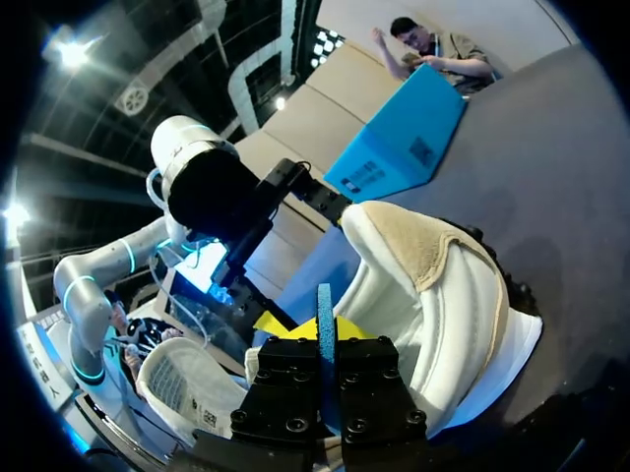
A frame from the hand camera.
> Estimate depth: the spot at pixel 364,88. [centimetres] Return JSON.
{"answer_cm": 195.4}
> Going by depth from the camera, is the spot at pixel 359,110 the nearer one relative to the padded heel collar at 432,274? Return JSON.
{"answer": false}
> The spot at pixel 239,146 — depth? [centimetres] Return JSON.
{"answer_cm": 181.1}
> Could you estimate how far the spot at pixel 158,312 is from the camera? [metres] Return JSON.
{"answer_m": 1.957}
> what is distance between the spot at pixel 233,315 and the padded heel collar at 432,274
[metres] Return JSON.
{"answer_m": 2.308}
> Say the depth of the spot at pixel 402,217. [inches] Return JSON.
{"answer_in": 3.3}
